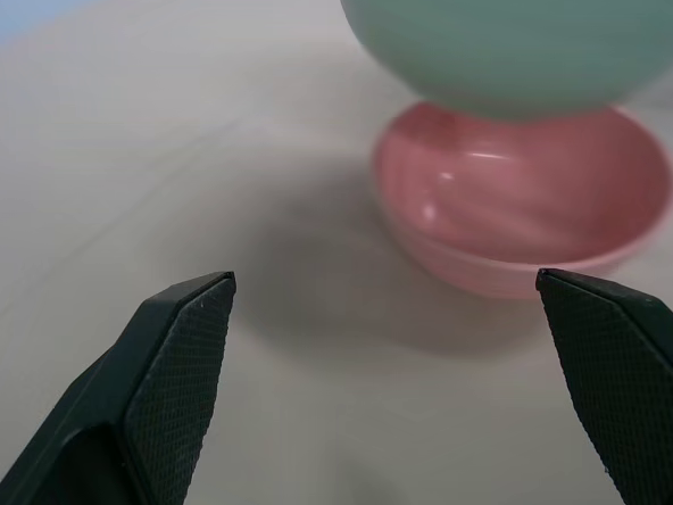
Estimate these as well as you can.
(1) What's the range from the camera to the pink bowl at x=529, y=199 in millimetres?
Solution: roughly 247mm
(2) The spot at x=596, y=389 is it farther from camera than the spot at x=135, y=238? Answer yes or no.
Solution: no
(3) Estimate how far from the lens the spot at x=160, y=207 is. (in millimetres)
Solution: roughly 303mm
(4) Is the camera closer to the spot at x=105, y=410 than to the spot at x=212, y=308? Answer yes or no.
Solution: yes
